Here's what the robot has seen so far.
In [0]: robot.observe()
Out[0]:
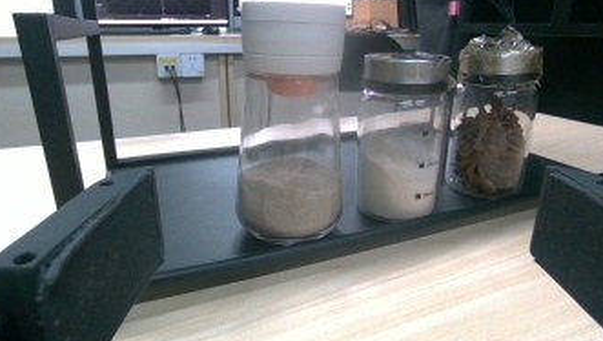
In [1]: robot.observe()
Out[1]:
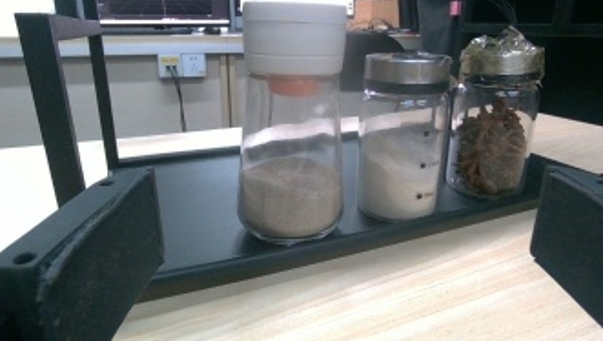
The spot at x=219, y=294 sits 22.3 centimeters from the camera.
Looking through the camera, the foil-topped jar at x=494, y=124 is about 32.1 centimeters away.
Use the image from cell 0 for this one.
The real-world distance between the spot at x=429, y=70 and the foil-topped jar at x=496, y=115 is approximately 10.3 centimeters.
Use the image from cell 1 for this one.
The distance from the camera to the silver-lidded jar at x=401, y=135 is 26.1 centimeters.
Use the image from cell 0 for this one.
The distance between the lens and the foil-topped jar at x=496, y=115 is 31.9 centimeters.
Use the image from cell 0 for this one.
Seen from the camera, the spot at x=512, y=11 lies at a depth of 158.0 centimeters.
